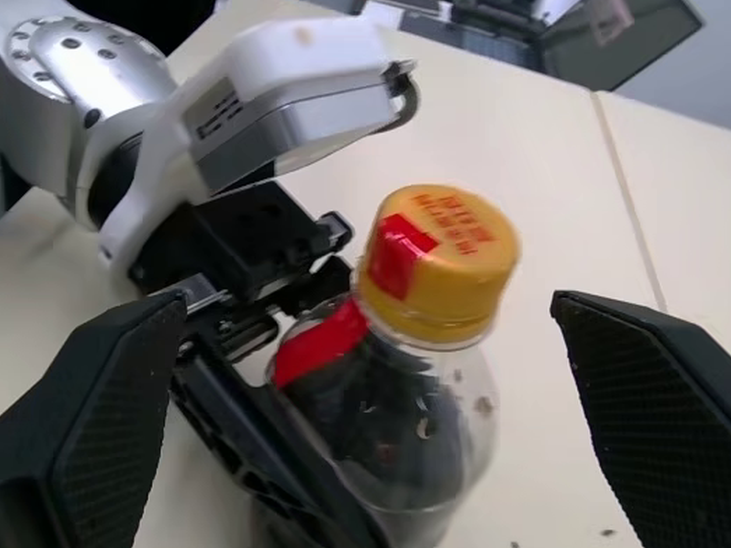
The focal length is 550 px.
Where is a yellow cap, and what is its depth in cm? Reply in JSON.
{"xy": [440, 249], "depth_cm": 10.3}
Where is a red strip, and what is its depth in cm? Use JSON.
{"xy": [308, 352], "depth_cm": 13.5}
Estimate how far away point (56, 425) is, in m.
0.060
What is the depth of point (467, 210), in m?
0.113
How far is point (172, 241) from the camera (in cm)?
16.6
